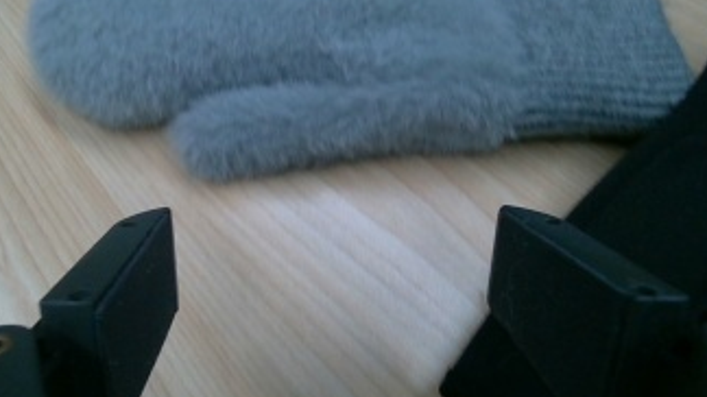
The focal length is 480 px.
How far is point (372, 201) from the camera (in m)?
0.16
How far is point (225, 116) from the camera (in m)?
0.16
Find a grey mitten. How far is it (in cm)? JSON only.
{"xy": [319, 55], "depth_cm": 15.9}
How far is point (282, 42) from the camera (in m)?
0.16
